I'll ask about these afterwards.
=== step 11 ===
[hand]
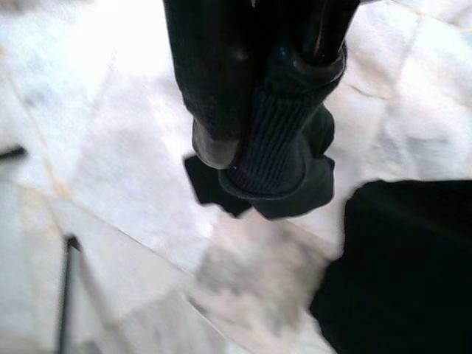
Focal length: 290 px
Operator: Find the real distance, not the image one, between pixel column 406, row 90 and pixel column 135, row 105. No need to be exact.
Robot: 600 mm.
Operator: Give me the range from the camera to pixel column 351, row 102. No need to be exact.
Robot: 653 mm.
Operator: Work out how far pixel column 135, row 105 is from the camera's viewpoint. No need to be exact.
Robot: 606 mm.
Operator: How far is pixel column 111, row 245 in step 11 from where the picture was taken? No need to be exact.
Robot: 647 mm.
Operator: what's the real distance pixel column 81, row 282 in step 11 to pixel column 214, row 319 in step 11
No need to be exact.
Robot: 316 mm.
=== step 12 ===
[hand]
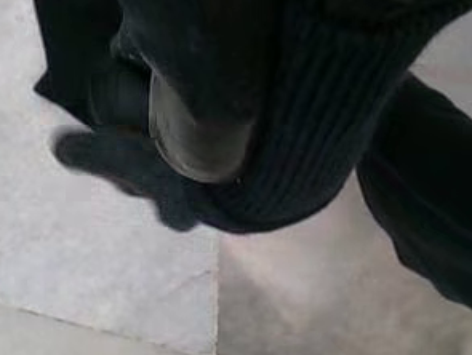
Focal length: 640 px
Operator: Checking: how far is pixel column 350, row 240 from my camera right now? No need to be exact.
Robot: 666 mm.
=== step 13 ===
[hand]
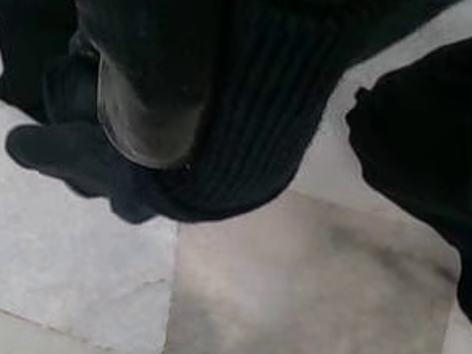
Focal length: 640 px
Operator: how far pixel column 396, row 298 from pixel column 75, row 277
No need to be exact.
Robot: 337 mm.
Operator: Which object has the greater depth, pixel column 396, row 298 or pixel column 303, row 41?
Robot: Pixel column 396, row 298.
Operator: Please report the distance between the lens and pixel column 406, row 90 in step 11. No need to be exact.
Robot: 667 mm.
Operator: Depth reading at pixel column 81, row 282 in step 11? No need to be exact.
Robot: 653 mm.
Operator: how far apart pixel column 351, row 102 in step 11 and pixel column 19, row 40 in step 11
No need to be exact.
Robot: 684 mm.
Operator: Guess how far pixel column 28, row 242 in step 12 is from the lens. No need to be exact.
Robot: 645 mm.
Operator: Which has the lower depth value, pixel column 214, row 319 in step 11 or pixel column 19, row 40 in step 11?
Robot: Pixel column 19, row 40 in step 11.
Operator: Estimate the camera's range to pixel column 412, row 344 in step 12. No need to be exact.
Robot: 693 mm.
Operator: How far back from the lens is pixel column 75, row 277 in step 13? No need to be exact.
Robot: 644 mm.
